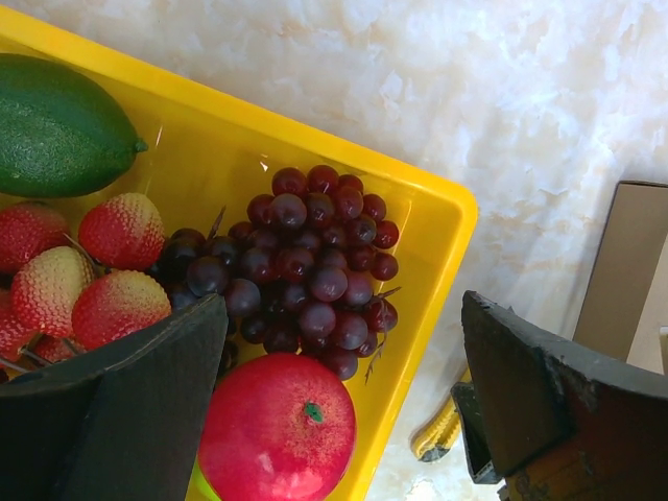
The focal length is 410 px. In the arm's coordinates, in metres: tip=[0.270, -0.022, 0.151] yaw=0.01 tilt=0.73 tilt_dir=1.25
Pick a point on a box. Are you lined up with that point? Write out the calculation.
Box: pixel (622, 323)
Where the gripper would land if lowered straight down: (306, 262)
Error right in the image ≈ 0.255 m
Error up in the image ≈ -0.071 m
Image right, in the arm's axes = (cos(yaw), sin(yaw)) = (cos(0.01), sin(0.01)) = (1.000, 0.010)
Image up, in the arm's axes = (-sin(yaw), cos(yaw)) = (-0.010, 1.000)
Move = error right × image right + error up × image up = 0.255 × (1.000, 0.010) + (-0.071) × (-0.010, 1.000) = (0.256, -0.068) m
New position = tip + move = (0.270, -0.022) + (0.256, -0.068) = (0.526, -0.090) m
Distance to move = √(0.256² + (-0.068)²) = 0.265 m
Lined up (within 0.02 m)? 0.265 ≥ 0.02, so no
